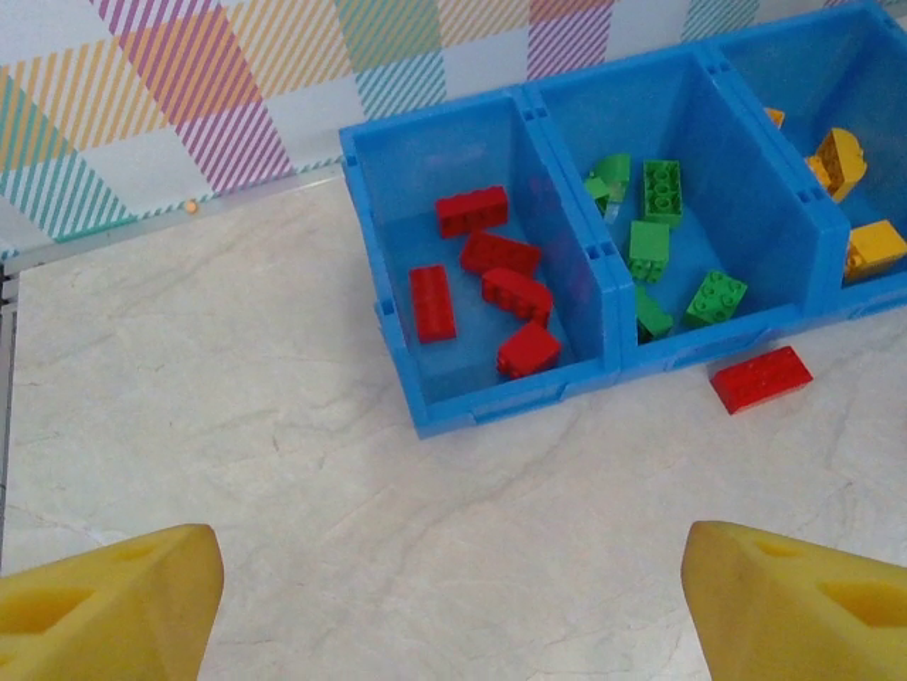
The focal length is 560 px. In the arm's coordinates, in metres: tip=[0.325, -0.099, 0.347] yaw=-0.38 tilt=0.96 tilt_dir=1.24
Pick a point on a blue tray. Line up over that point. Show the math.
Blue tray: pixel (760, 223)
Spot straight below the gripper: (479, 622)
Gap right in the picture ≈ 0.227 m
Gap up in the picture ≈ 0.271 m
Picture right, in the arm's axes = (cos(yaw), sin(yaw)) = (cos(-0.38), sin(-0.38)) = (0.929, -0.371)
Picture up, in the arm's axes = (-sin(yaw), cos(yaw)) = (0.371, 0.929)
Move = gap right × picture right + gap up × picture up = 0.227 × (0.929, -0.371) + 0.271 × (0.371, 0.929) = (0.311, 0.168) m
Goal = tip + move = (0.325, -0.099) + (0.311, 0.168) = (0.636, 0.069) m
Length of the move = √(0.311² + 0.168²) = 0.353 m
Lined up before the move (within 0.02 m)? 0.353 ≥ 0.02, so no
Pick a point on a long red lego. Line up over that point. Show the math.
Long red lego: pixel (479, 209)
Spot straight below the gripper: (479, 622)
Gap right in the picture ≈ 0.011 m
Gap up in the picture ≈ 0.329 m
Picture right, in the arm's axes = (cos(yaw), sin(yaw)) = (cos(-0.38), sin(-0.38)) = (0.929, -0.371)
Picture up, in the arm's axes = (-sin(yaw), cos(yaw)) = (0.371, 0.929)
Move = gap right × picture right + gap up × picture up = 0.011 × (0.929, -0.371) + 0.329 × (0.371, 0.929) = (0.132, 0.302) m
Goal = tip + move = (0.325, -0.099) + (0.132, 0.302) = (0.457, 0.203) m
Length of the move = √(0.132² + 0.302²) = 0.330 m
Lined up before the move (within 0.02 m)? 0.330 ≥ 0.02, so no
